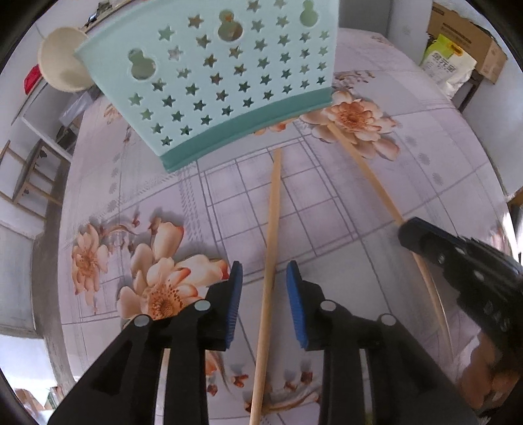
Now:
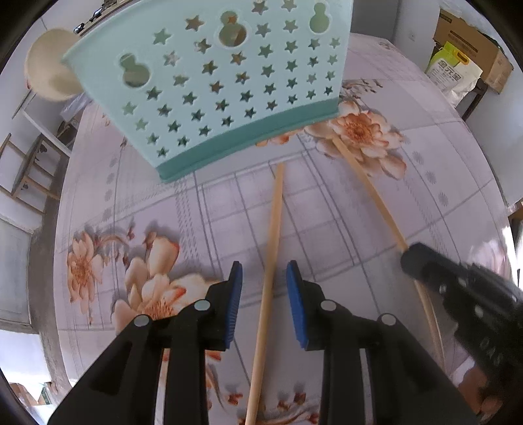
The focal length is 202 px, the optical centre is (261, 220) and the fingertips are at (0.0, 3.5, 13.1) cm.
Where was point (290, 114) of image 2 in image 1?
[286, 103]
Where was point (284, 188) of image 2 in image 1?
[282, 171]
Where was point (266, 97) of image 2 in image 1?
[263, 87]
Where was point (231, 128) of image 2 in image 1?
[230, 117]
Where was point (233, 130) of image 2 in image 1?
[233, 120]
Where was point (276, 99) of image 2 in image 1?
[272, 89]
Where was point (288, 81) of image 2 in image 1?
[282, 72]
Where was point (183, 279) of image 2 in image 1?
[188, 260]
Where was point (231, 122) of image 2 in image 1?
[231, 112]
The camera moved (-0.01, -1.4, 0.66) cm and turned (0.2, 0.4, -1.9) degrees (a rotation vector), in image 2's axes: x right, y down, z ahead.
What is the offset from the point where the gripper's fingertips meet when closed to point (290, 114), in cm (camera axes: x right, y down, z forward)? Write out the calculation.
Match in image 1: (286, 103)
Lens distortion: too large to triangulate
Depth: about 15.4 cm
Right of the camera: about 2.5 cm
Down from the camera: about -9.0 cm
From the fingertips = (right, down, depth) - fingertips = (2.5, -9.0, 15.4) - (0.0, 3.5, 13.1) = (2.5, -12.5, 2.3) cm
Between the fingers? no
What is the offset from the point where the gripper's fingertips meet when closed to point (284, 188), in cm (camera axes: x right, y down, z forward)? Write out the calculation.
Match in image 1: (282, 171)
Lens distortion: small
Corrected for the turn = (282, 171) rotated by (-0.2, -0.4, 1.9) degrees = (282, 172)
Disparity in y = 172 - 188 = -16 px
Pixels from centre = 172 - 220 = -48 px
Depth = (focal length * move down - pixels from centre * move ahead) / disparity = (202 * (-1.4) - (-48) * 0.66) / (-16) = (-282.8 - (-31.68)) / (-16) = -251.12 / (-16) = 15.7 cm
Right of the camera = (x - centre x) * depth / focal length = (284 - 261) * 15.7 / 202 = 1.8 cm
Down from the camera = (y - centre y) * depth / focal length = (188 - 220) * 15.7 / 202 = -2.5 cm
From the fingertips = (right, down, depth) - fingertips = (1.8, -2.5, 15.7) - (0.0, 3.5, 13.1) = (1.8, -6.0, 2.6) cm
Between the fingers? no
